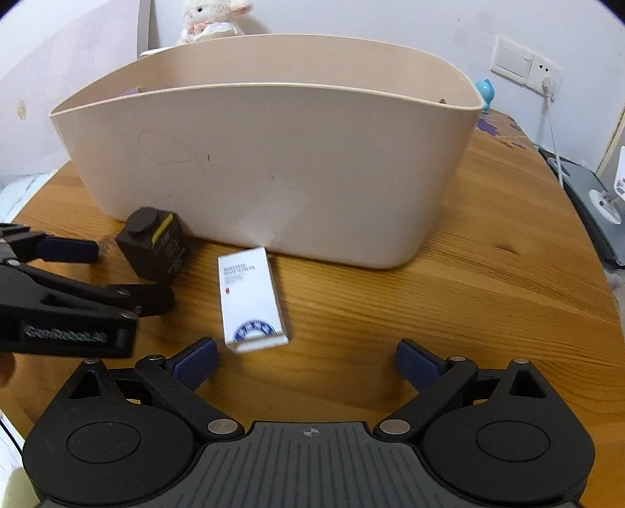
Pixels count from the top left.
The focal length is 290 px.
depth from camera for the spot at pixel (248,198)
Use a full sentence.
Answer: The spot at pixel (248,198) is at a depth of 14.5 centimeters.
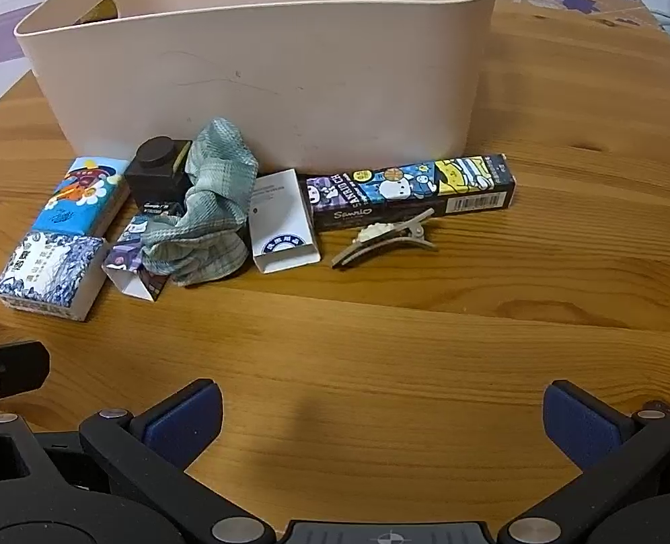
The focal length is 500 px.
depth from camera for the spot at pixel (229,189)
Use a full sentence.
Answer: The spot at pixel (229,189) is at a depth of 21.9 centimeters.
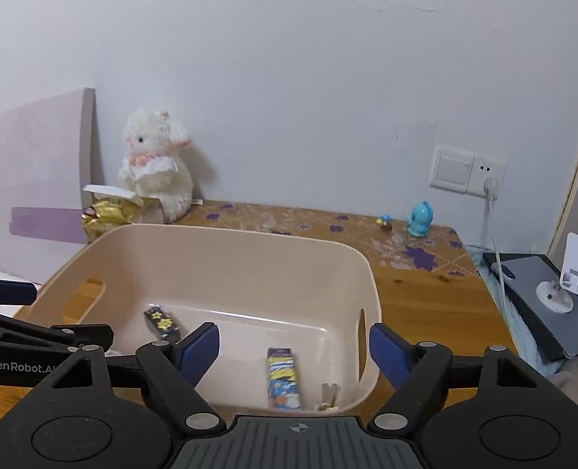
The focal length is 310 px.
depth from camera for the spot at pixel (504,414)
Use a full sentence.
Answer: The spot at pixel (504,414) is at a depth of 4.9 centimeters.
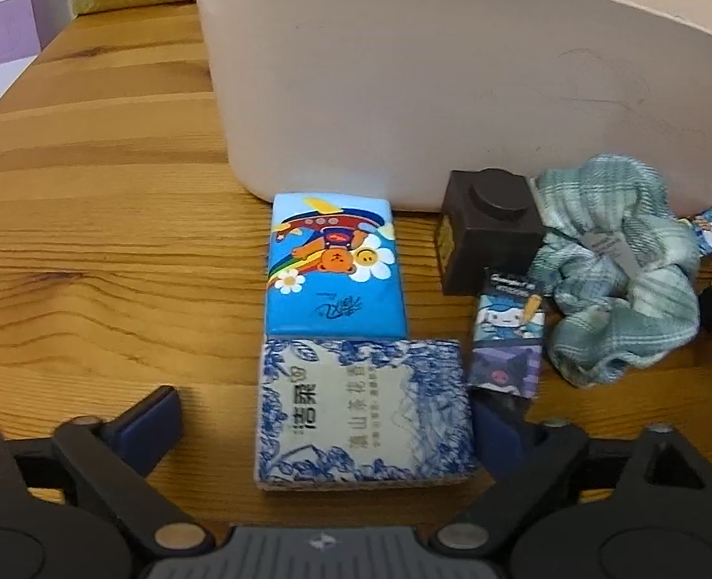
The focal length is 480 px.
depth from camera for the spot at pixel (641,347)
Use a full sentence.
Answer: The spot at pixel (641,347) is at a depth of 12.7 centimeters.
